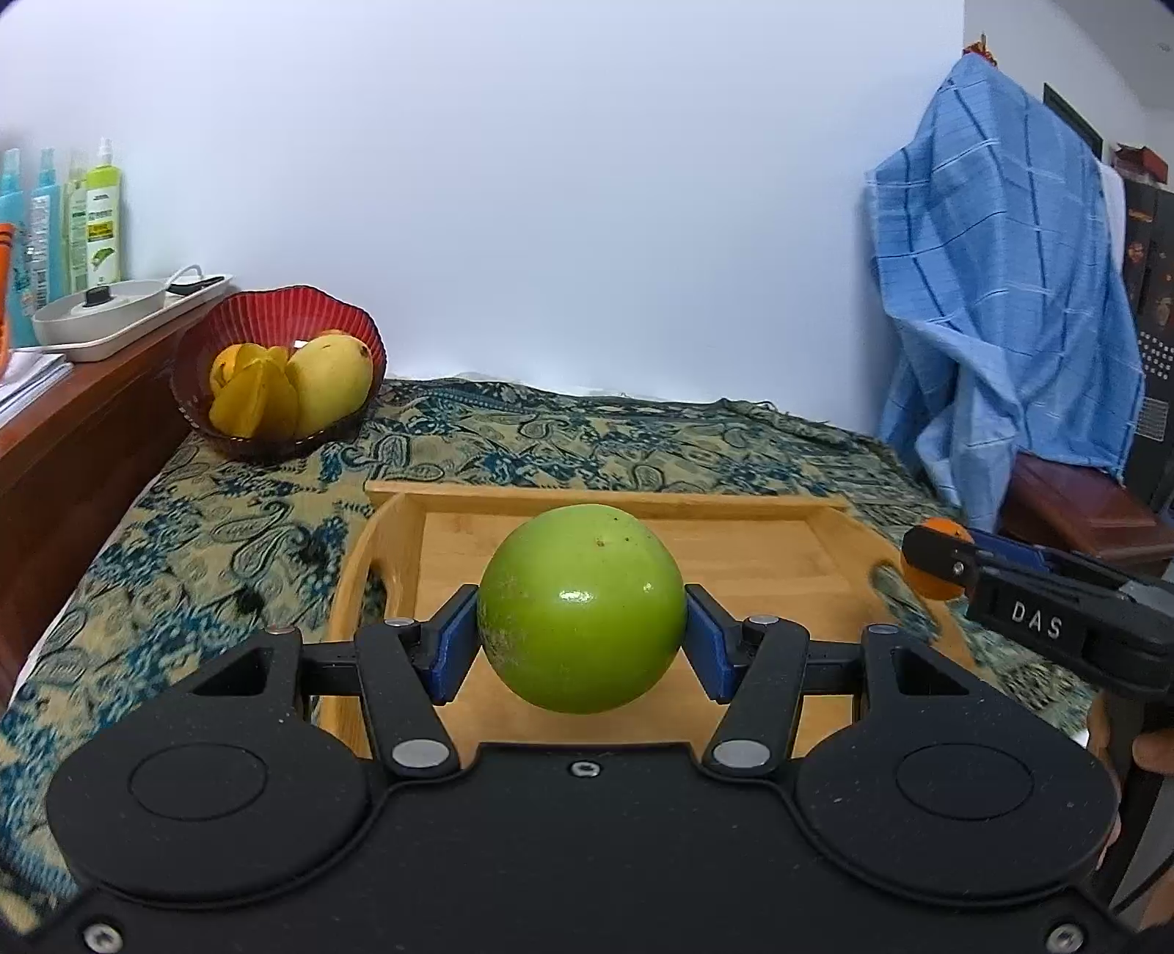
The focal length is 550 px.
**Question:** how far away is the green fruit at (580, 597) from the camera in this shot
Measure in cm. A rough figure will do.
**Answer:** approximately 12 centimetres

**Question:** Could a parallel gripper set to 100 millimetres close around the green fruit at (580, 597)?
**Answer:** yes

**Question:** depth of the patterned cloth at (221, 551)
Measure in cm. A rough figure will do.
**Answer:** approximately 31 centimetres

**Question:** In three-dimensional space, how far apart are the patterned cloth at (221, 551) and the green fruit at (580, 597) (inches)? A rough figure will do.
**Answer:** approximately 12 inches

